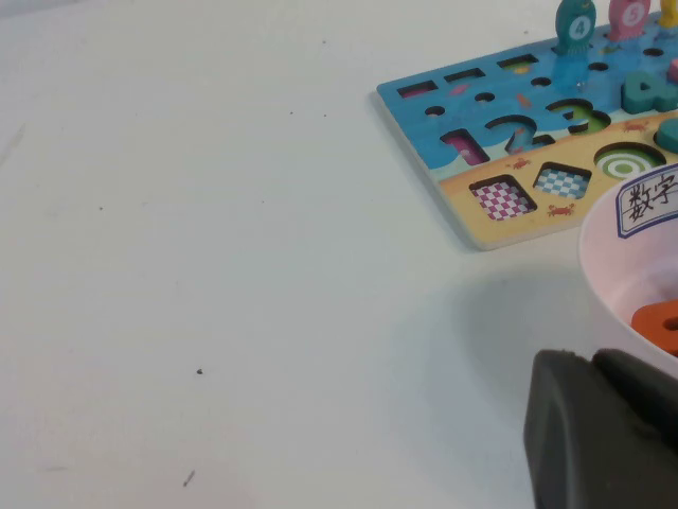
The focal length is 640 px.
Pick the nearer of the surface at (431, 100) and the pink bowl at (619, 287).
[A] the pink bowl at (619, 287)
[B] the surface at (431, 100)
Answer: A
Find which of the surface at (127, 115) and the surface at (346, 340) lies farther from the camera.
[A] the surface at (127, 115)
[B] the surface at (346, 340)
Answer: A
Please tell me the depth of the surface at (188, 357) as seen from the camera.
[A] 15.7 cm
[B] 49.9 cm
[C] 28.0 cm
Answer: C
distance from camera to the surface at (502, 257)?
[A] 20.6 cm
[B] 46.1 cm
[C] 30.8 cm
Answer: C
Give me the range from the camera to the surface at (117, 255).
[A] 33.1 cm
[B] 64.9 cm
Answer: A
